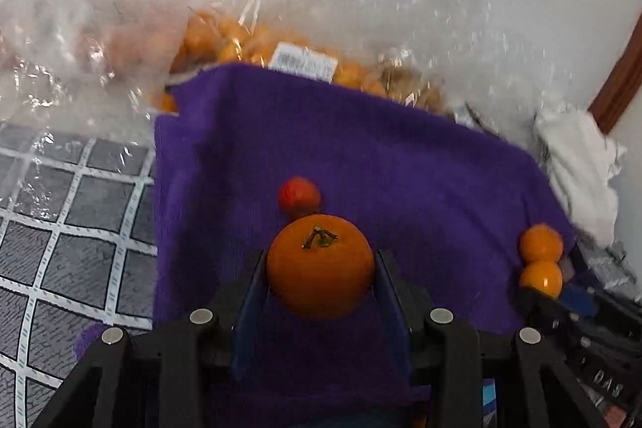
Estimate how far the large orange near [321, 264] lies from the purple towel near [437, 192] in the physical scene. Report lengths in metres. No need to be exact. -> 0.16 meters
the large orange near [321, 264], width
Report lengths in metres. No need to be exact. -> 0.04 meters
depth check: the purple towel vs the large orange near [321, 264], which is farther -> the purple towel
